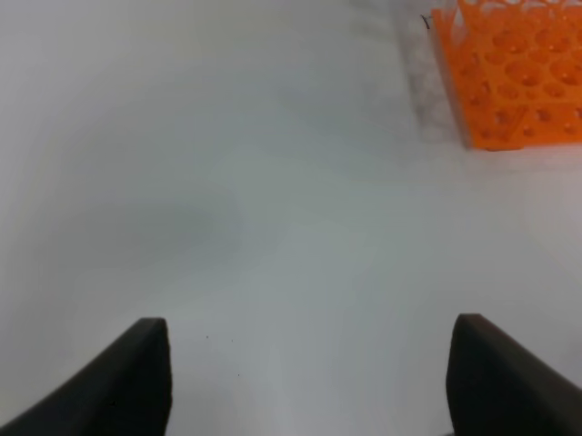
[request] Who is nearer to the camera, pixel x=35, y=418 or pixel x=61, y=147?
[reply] pixel x=35, y=418
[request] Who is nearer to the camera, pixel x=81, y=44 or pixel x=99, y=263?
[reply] pixel x=99, y=263
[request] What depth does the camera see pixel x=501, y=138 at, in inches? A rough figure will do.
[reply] 18
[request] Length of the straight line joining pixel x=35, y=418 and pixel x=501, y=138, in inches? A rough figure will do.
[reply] 17
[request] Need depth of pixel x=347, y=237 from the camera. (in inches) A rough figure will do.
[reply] 16
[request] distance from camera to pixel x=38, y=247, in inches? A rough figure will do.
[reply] 15
